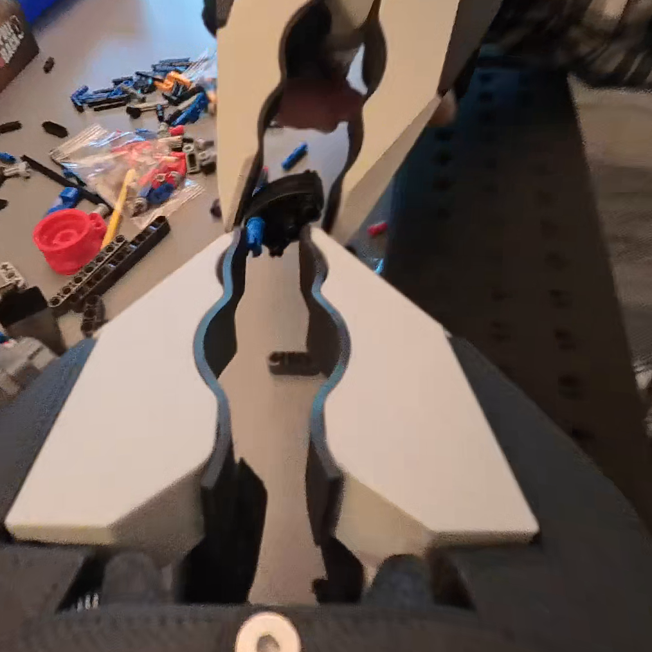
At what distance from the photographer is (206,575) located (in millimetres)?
182

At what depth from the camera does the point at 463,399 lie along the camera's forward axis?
0.279 feet

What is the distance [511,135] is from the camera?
0.29 m

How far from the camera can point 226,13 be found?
155 millimetres

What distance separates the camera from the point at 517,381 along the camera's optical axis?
20.8 centimetres

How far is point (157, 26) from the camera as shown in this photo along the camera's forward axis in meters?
0.43

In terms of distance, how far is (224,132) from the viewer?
0.511 feet

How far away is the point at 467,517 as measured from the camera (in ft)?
0.23

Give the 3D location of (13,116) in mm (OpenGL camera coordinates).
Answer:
(-235, 158, -354)

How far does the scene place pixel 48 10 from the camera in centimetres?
45.5

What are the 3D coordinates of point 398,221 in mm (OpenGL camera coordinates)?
(34, 54, -262)
